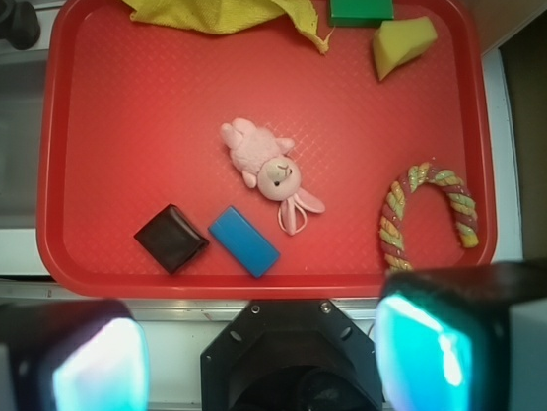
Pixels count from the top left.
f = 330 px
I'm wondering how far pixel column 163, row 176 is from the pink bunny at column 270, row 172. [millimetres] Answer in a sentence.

It comes to 101 millimetres.

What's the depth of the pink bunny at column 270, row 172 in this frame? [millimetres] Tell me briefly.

Looks like 266 millimetres.

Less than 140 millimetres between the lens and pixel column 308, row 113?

no

